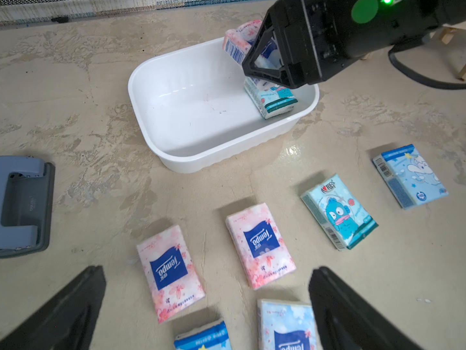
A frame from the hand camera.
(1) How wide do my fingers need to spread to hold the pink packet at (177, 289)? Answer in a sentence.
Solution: The breadth of the pink packet at (177, 289) is about 4.7 cm.
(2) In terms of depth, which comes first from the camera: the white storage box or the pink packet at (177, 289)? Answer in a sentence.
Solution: Looking at the white storage box and the pink packet at (177, 289), what sits nearer the lens is the pink packet.
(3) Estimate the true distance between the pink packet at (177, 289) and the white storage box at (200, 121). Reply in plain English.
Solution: Straight-line distance, the pink packet at (177, 289) to the white storage box at (200, 121): 21.1 cm.
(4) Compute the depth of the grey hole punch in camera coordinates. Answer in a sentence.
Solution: The photo places the grey hole punch at a depth of 25.5 cm.
